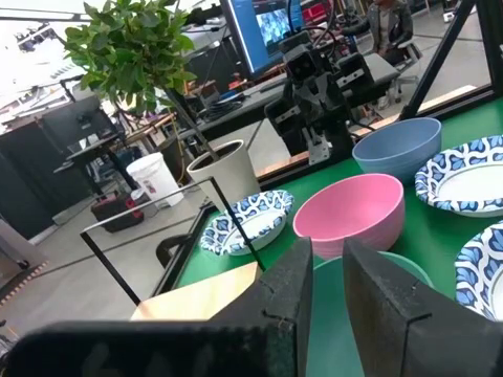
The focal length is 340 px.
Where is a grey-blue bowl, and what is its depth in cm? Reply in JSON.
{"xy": [385, 160], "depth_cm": 52.3}
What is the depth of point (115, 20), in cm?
55.0
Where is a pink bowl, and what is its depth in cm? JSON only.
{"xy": [354, 209], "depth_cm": 50.3}
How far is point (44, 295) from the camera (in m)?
3.317
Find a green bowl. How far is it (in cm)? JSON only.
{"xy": [333, 360], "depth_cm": 33.8}
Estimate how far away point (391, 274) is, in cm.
7.8
